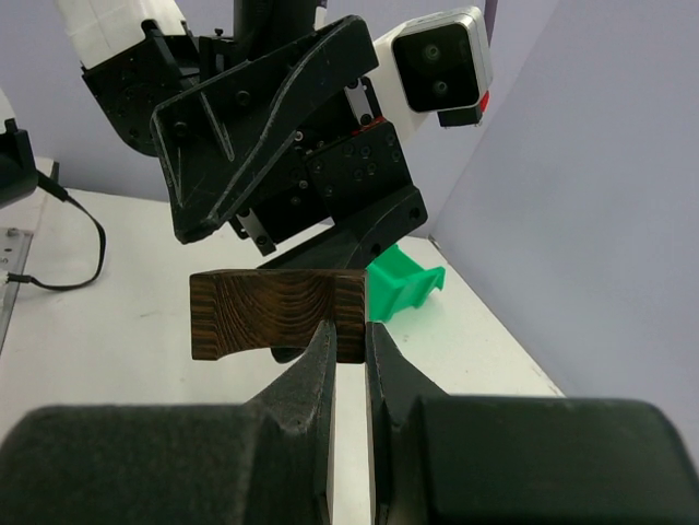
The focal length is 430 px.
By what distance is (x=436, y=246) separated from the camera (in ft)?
3.155

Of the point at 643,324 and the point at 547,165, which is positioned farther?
the point at 547,165

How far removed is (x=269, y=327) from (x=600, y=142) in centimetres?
69.4

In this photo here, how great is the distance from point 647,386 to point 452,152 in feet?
1.767

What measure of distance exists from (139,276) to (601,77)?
2.430ft

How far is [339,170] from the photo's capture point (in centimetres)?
23.0

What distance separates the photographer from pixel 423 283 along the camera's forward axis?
65.6cm

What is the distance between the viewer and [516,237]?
789mm

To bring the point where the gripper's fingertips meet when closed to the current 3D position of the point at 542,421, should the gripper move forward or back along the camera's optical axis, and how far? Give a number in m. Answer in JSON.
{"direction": "back", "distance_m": 0.116}

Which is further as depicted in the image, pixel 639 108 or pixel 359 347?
pixel 639 108

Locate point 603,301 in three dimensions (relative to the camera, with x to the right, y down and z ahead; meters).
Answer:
(0.375, 0.049, 0.653)

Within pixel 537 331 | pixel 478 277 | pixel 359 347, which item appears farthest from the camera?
pixel 478 277

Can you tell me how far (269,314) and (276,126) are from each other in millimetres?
72

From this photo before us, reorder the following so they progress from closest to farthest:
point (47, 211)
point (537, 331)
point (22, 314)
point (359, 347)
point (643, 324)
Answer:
point (359, 347) → point (22, 314) → point (47, 211) → point (643, 324) → point (537, 331)

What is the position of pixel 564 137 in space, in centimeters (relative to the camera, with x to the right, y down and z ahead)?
(34.8, -22.3, 72.2)

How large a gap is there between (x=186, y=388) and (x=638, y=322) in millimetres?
603

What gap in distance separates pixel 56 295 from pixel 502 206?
2.356 feet

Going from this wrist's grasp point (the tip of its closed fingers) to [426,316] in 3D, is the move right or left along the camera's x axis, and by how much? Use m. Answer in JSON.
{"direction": "right", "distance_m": 0.110}

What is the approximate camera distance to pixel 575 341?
2.248 ft

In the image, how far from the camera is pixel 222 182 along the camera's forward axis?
0.148m

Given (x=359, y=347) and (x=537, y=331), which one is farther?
(x=537, y=331)

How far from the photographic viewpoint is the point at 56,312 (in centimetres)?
42.8

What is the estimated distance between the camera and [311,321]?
160 mm

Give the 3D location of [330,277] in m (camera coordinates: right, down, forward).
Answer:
(-0.010, 0.003, 0.162)

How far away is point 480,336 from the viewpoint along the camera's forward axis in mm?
702

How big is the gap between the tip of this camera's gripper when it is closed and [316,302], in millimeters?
19

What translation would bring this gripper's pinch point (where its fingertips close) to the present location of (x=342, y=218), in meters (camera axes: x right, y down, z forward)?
(-0.007, -0.045, 0.083)
